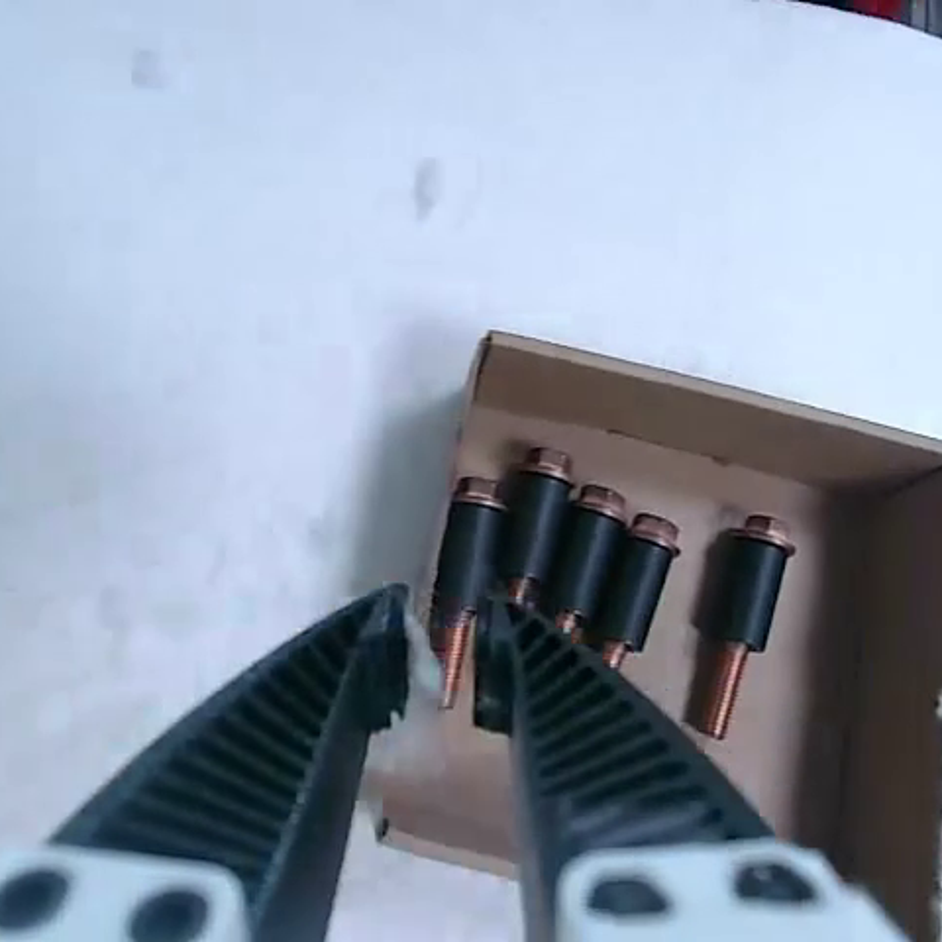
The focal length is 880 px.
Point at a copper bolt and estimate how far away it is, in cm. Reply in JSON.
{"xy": [731, 656], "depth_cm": 28.1}
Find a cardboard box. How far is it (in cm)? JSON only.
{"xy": [835, 746], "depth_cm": 28.4}
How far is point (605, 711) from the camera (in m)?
0.105
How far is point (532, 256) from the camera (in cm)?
31.2
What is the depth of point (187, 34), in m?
0.316
